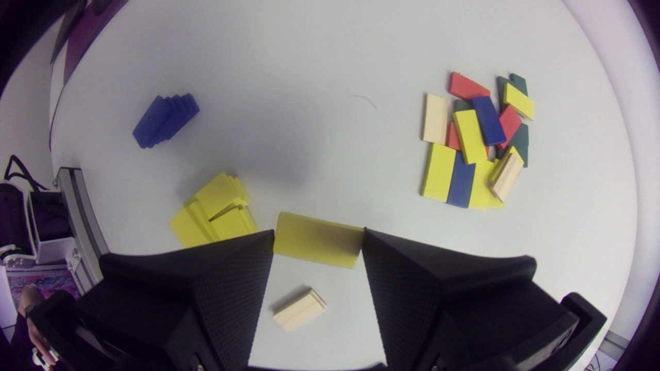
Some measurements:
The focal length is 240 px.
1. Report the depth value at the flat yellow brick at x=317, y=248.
~133 mm
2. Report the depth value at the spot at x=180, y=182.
~178 mm
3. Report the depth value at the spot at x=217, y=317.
~63 mm
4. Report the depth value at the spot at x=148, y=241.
~178 mm
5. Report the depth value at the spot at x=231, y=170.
~176 mm
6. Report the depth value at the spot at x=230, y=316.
~73 mm
